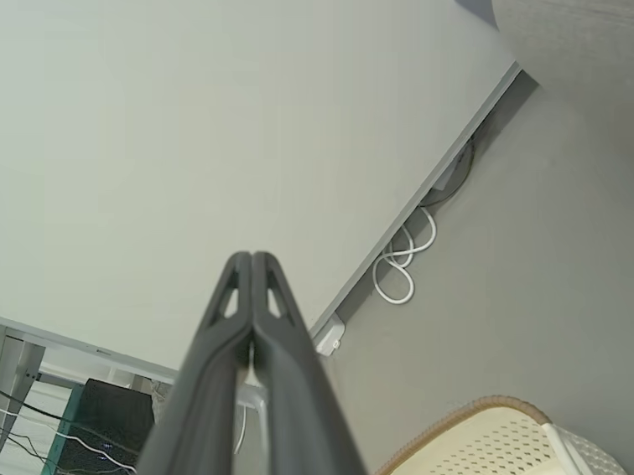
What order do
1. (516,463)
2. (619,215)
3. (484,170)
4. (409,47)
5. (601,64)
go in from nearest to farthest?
(601,64) < (516,463) < (619,215) < (409,47) < (484,170)

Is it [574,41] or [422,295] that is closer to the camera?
[574,41]

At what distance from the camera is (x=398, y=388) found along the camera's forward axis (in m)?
0.773

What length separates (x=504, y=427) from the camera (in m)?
0.458

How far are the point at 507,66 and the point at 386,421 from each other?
650 millimetres

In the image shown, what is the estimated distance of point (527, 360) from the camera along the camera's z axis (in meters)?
0.590

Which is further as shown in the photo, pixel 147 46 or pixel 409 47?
pixel 409 47

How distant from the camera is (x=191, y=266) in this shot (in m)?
0.817

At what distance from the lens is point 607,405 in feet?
1.609

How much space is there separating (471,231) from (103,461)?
1844mm

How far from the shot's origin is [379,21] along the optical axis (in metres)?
0.643

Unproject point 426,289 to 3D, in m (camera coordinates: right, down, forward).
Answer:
(0.204, 0.099, 0.813)

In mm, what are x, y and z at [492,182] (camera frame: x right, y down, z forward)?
(308, -98, 776)

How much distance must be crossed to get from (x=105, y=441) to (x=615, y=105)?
7.118 ft

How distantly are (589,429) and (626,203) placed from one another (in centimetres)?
28.2

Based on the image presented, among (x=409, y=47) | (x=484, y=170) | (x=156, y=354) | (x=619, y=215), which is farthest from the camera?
(x=156, y=354)

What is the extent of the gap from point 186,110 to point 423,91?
0.397m

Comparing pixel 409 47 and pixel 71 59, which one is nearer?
pixel 71 59

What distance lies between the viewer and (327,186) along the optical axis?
777 millimetres

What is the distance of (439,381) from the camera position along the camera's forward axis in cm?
70.2

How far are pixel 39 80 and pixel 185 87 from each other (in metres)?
0.228

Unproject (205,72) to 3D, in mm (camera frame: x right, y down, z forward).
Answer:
(-177, -261, 628)

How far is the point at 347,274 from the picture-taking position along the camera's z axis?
2.954 feet
